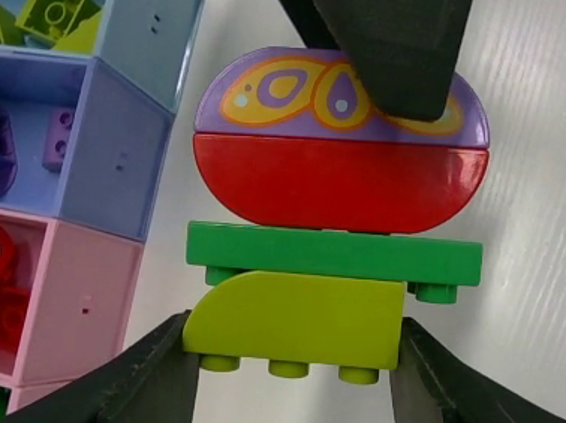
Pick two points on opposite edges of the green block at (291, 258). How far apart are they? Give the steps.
True size ≈ 6.2 cm
Endpoints: (187, 250), (480, 274)
Apparent size = sqrt((480 - 187)^2 + (274 - 250)^2) = 294 px
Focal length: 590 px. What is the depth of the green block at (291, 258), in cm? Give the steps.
Distance = focal length * true size / apparent size = 590 * 6.2 / 294 = 12.4 cm
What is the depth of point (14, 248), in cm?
32.1
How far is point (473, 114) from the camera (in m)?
0.120
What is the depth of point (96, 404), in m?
0.089
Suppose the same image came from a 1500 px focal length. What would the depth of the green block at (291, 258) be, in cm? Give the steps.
Distance = focal length * true size / apparent size = 1500 * 6.2 / 294 = 31.6 cm
